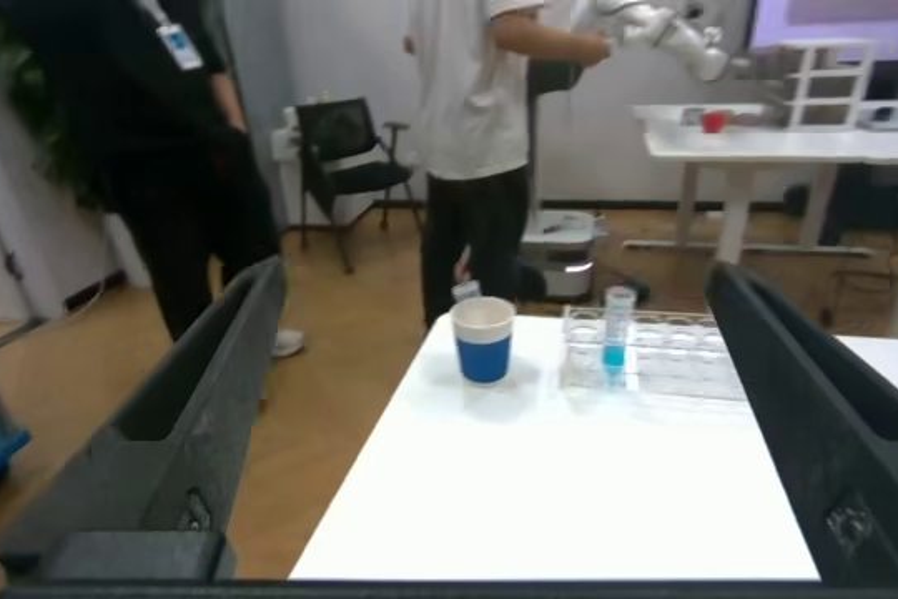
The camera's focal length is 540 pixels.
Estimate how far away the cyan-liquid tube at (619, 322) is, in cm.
65.3
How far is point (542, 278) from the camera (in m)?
2.32
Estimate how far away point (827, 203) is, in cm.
270.0
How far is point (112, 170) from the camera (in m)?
1.48
